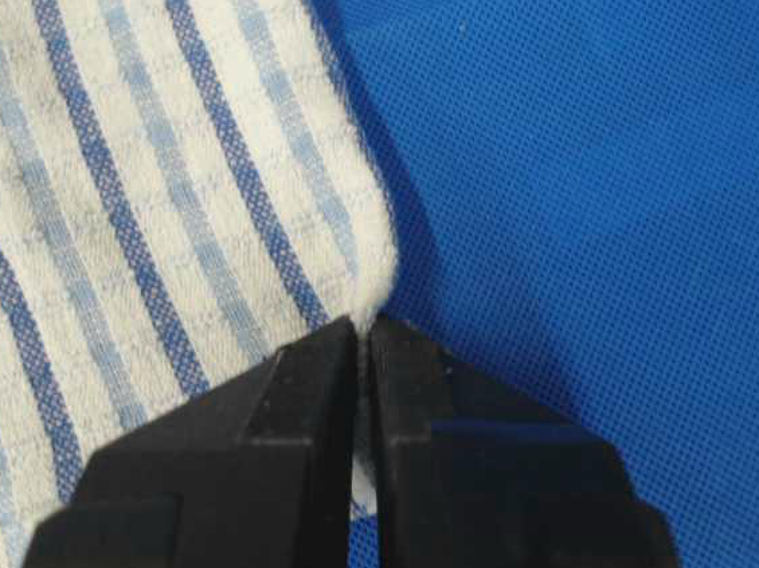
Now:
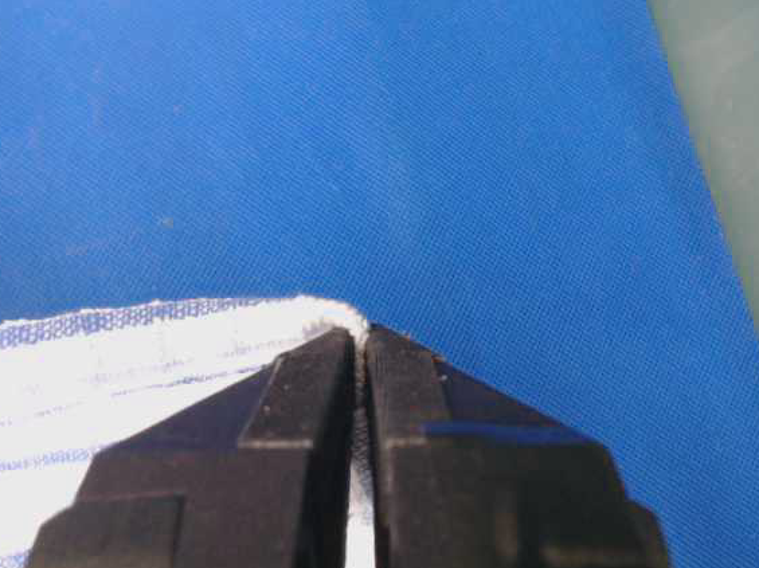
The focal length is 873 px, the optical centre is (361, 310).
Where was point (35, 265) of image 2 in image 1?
out of view
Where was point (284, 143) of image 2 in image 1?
out of view
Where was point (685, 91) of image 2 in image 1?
out of view
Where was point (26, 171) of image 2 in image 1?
out of view
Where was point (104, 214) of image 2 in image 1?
out of view
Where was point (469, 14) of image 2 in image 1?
out of view
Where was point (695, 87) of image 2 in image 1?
out of view
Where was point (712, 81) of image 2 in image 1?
out of view
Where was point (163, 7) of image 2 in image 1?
out of view
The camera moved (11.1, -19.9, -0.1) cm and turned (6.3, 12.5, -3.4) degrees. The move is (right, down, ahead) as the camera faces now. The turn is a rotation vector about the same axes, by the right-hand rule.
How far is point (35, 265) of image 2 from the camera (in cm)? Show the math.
Same point in image 1: out of view, so can't triangulate
Depth: about 23.3 cm
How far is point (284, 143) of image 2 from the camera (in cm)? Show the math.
Same point in image 1: out of view, so can't triangulate
Depth: about 25.4 cm
